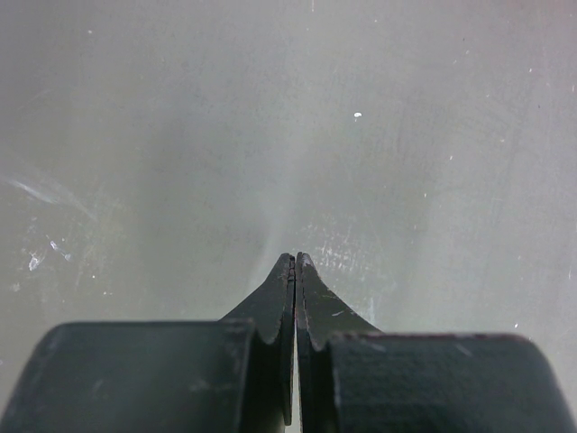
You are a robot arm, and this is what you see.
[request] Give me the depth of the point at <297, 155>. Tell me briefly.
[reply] The point at <297, 155> sits 17.9 cm from the camera.
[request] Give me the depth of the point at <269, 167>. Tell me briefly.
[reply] The point at <269, 167> sits 17.5 cm from the camera.
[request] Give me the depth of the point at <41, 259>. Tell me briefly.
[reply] The point at <41, 259> sits 15.0 cm from the camera.
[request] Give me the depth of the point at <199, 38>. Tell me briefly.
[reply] The point at <199, 38> sits 16.3 cm from the camera.
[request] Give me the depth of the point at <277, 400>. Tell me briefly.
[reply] The point at <277, 400> sits 6.3 cm from the camera.
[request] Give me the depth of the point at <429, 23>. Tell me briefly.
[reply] The point at <429, 23> sits 19.6 cm from the camera.
